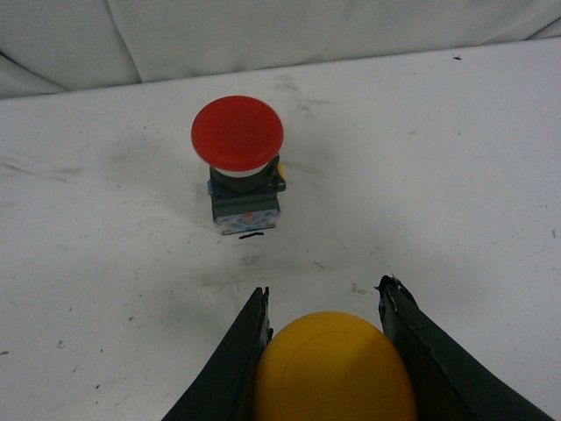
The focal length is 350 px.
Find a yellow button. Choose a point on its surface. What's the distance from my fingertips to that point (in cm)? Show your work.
Where the fingertips would meet: pixel (308, 293), depth: about 10.0 cm
Yellow button: pixel (336, 373), depth: about 7.2 cm
Ahead = object depth - fingertip depth = 7.2 - 10.0 = -2.8 cm
Right of the fingertips: about 0.4 cm
Down from the fingertips: about 1.1 cm
Total distance = sqrt(ahead^2 + right^2 + down^2) = sqrt((-2.8)^2 + 0.4^2 + 1.1^2) = 3.0 cm
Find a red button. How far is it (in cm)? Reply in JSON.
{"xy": [237, 133], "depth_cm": 14.5}
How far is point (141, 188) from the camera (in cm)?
21.4
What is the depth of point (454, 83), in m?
0.269
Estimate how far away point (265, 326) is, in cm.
8.8
